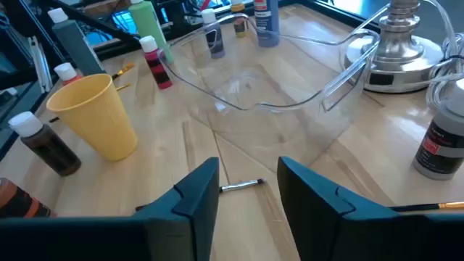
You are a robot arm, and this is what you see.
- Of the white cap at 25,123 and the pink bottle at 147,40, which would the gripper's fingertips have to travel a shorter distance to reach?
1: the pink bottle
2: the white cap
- 2
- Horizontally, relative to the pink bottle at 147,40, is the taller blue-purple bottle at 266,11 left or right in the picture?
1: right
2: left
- 1
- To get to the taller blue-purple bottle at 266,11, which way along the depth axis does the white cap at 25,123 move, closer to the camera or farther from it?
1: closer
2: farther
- 2
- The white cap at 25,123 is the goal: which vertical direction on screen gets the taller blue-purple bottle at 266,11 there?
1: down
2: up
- 1
